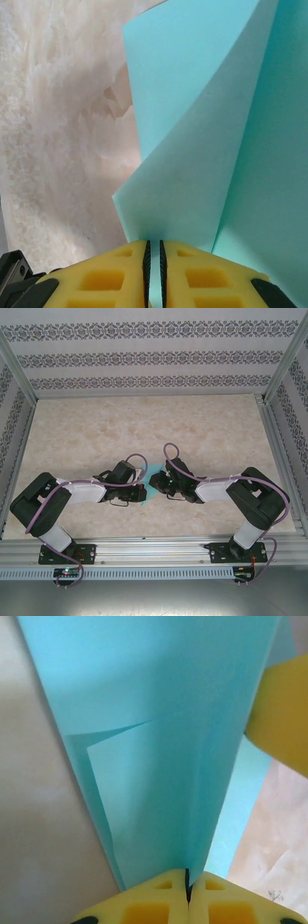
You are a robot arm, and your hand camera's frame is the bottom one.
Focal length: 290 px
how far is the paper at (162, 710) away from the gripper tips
5.5 cm in a straight line.

